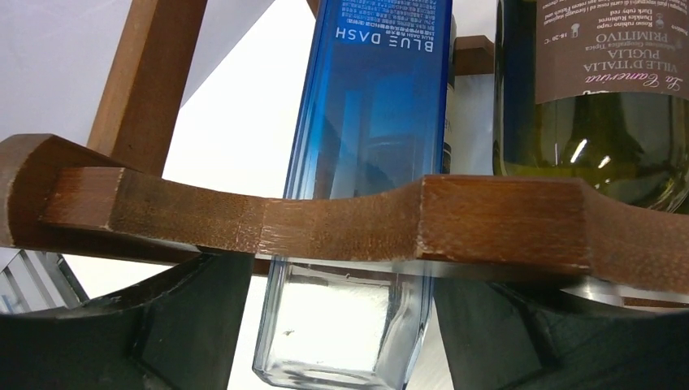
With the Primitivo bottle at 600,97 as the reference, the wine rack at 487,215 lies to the left in the picture.
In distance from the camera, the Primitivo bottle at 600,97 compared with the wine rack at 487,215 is farther.
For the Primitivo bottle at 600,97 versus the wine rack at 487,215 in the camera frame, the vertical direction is up.
